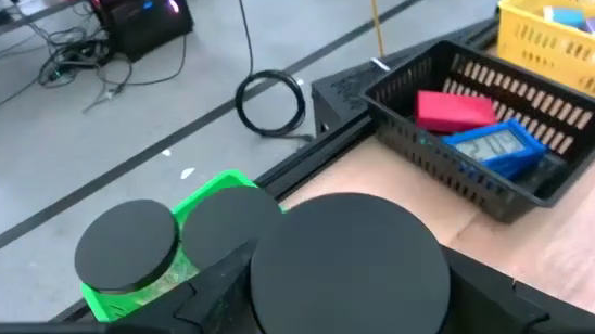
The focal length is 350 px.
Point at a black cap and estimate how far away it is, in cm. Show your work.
Position in the image: (351, 270)
Opposite edges: (251, 285), (448, 285)
Size in the image = 448 - 251 = 197 px
Physical size ≈ 4.3 cm
Distance = focal length × physical size / size in the image = 350 × 4.3 / 197 = 7.6 cm
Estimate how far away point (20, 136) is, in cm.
169.4
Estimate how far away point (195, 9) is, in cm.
230.5
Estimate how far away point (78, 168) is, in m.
1.52
